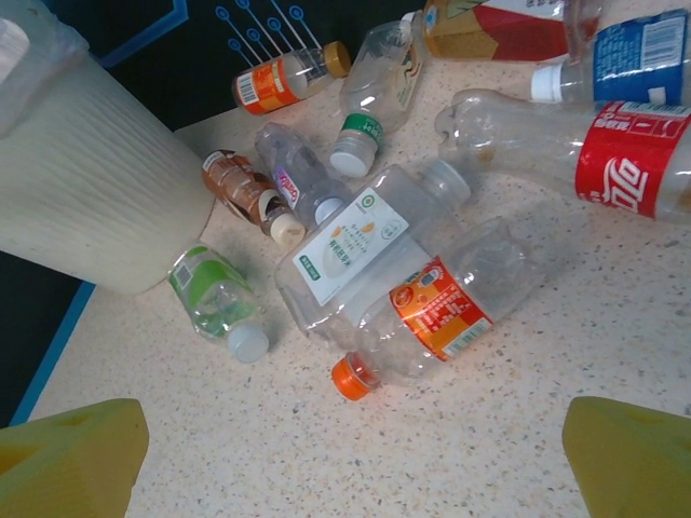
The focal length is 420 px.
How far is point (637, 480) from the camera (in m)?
0.071
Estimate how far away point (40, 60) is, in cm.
37.5
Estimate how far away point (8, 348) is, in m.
0.620
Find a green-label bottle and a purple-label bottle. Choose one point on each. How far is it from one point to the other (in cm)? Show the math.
Green-label bottle: at (211, 295), depth ≈ 37.7 cm
Purple-label bottle: at (297, 178), depth ≈ 39.3 cm
Offset across the image ≈ 13.1 cm
Depth offset = 39.3 - 37.7 = 1.6 cm
Distance = √(offset across the image² + depth offset²) = √(13.1² + 1.6²) = 13.2 cm
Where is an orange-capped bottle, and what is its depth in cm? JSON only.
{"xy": [427, 317], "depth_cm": 25.8}
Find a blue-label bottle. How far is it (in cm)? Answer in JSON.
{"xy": [637, 49], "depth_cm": 25.3}
